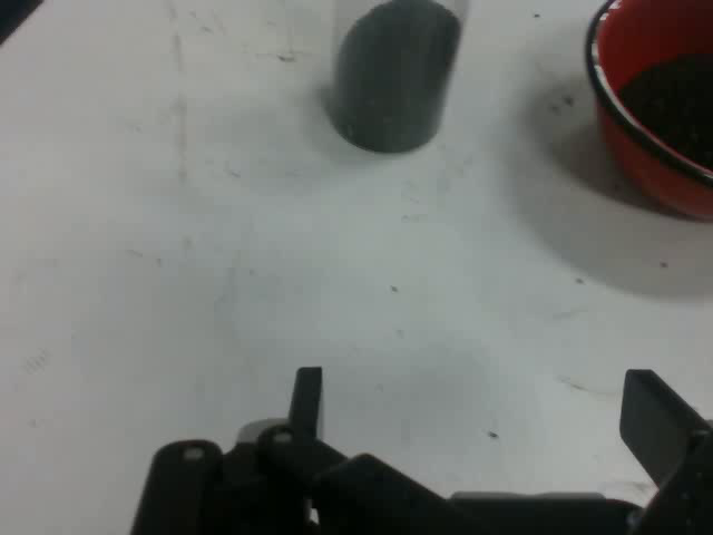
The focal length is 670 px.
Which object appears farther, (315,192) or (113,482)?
(315,192)

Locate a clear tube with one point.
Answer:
(396, 73)

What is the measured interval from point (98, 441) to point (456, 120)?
0.25 metres

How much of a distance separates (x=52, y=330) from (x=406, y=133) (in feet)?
0.64

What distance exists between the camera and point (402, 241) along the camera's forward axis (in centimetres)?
33.9

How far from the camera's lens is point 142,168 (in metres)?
0.35

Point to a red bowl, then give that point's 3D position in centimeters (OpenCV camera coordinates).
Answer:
(641, 134), at (12.8, -6.0, 30.7)

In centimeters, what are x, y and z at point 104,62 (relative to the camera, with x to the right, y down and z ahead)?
(-14.4, -11.7, 38.9)

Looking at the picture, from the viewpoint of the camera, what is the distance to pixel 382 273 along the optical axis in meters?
0.33

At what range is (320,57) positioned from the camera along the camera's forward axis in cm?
40.4

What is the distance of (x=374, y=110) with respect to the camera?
34.3 centimetres

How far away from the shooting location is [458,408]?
294 mm

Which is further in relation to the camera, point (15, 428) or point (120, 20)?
point (120, 20)

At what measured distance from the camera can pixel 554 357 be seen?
0.31 meters

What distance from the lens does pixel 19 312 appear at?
30.3cm

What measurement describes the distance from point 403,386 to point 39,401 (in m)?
0.15

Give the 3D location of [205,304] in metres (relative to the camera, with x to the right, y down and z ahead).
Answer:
(-0.070, 0.018, 0.311)

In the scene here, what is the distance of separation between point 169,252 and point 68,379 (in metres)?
0.07

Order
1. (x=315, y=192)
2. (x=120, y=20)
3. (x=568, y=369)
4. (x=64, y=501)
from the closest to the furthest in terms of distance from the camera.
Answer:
(x=64, y=501) < (x=568, y=369) < (x=315, y=192) < (x=120, y=20)
